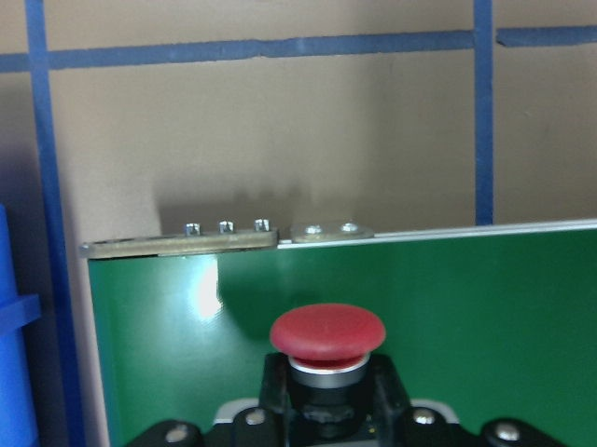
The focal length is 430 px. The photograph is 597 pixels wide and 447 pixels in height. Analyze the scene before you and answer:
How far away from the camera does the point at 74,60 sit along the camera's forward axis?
0.232m

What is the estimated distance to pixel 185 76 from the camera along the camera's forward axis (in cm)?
23.3

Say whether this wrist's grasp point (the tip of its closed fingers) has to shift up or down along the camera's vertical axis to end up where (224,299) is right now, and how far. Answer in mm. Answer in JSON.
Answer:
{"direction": "up", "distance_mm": 27}

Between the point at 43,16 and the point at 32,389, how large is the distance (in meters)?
0.209

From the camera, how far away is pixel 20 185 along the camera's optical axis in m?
0.238

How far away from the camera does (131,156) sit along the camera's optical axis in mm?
237

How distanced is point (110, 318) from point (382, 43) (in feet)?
0.626

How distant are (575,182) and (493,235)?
10.4cm

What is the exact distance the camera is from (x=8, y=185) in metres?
0.238

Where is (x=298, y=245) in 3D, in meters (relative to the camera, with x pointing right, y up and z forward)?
(-0.001, -0.008, 0.174)

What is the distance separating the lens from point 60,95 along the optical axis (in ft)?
0.767

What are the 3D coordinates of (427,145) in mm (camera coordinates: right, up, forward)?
(70, 44, 238)

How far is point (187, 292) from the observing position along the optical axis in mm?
175

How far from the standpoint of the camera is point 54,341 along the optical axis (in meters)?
0.247

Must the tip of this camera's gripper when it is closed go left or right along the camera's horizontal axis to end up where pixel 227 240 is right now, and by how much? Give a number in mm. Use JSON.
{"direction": "left", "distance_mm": 42}

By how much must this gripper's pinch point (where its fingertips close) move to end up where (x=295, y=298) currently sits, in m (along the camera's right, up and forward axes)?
(-0.015, 0.028, 0.016)

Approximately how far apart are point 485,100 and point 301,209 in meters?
0.116

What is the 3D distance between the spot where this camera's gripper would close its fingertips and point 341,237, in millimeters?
55

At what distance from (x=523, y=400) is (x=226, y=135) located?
191mm

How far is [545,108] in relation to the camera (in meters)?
0.236

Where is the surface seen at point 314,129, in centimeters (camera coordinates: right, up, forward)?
(0.8, 5.2, 23.6)

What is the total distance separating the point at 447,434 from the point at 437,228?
0.150 metres
